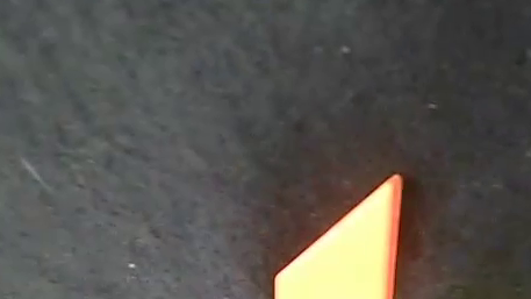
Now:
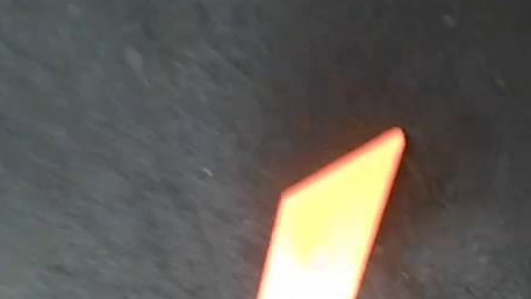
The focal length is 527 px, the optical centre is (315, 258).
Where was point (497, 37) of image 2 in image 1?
[399, 53]
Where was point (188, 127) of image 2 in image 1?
[96, 223]
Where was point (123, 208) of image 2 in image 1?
out of view
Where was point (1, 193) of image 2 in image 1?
out of view
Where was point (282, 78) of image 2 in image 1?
[171, 153]
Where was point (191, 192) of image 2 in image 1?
[118, 289]
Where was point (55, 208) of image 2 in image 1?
out of view
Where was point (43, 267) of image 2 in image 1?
out of view
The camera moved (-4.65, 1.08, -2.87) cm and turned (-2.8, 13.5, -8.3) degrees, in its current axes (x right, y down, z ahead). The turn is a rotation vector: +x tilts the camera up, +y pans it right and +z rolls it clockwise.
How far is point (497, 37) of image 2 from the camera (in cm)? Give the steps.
Same point in image 1: (399, 53)
Lens distortion: small
With the camera's turn undone = (399, 53) rotated by (2.8, -13.5, 8.3) degrees = (306, 32)
Shift in x = 306 − 497 = -191 px
Pixels from centre = 306 − 315 = -9 px
Depth = (focal length × move right − pixels from centre × move ahead) ÷ shift = (527 × (-4.65) − (-9) × (-2.87)) ÷ (-191) = (-2450.55 − 25.83) ÷ (-191) = -2476.38 ÷ (-191) = 13.0 cm
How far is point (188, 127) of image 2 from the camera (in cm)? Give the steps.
Same point in image 1: (96, 223)
Lens distortion: small
With the camera's turn undone = (96, 223) rotated by (2.8, -13.5, 8.3) degrees = (-59, 144)
Shift in x = -59 − 188 = -247 px
Pixels from centre = -59 − 315 = -374 px
Depth = (focal length × move right − pixels from centre × move ahead) ÷ shift = (527 × (-4.65) − (-374) × (-2.87)) ÷ (-247) = (-2450.55 − 1073.38) ÷ (-247) = -3523.93 ÷ (-247) = 14.3 cm
